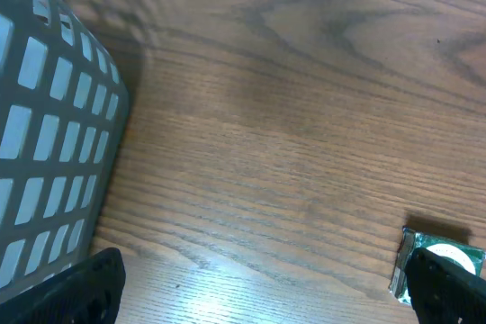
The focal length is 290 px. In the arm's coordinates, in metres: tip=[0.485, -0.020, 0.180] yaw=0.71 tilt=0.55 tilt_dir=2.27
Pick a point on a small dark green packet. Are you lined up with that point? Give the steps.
Small dark green packet: pixel (467, 256)
Going straight down, the gripper lands at: (259, 215)
Gap right in the image ≈ 0.177 m
Gap up in the image ≈ -0.030 m
Image right, in the arm's axes = (cos(yaw), sin(yaw)) = (cos(0.71), sin(0.71)) = (0.758, 0.652)
Image up, in the arm's axes = (-sin(yaw), cos(yaw)) = (-0.652, 0.758)
Move = gap right · image right + gap up · image up = 0.177 · (0.758, 0.652) + (-0.030) · (-0.652, 0.758) = (0.154, 0.093) m
Target = tip + move = (0.485, -0.020) + (0.154, 0.093) = (0.639, 0.073) m
Length of the move = √(0.154² + 0.093²) = 0.180 m
Lined up (within 0.02 m)? 0.180 ≥ 0.02, so no
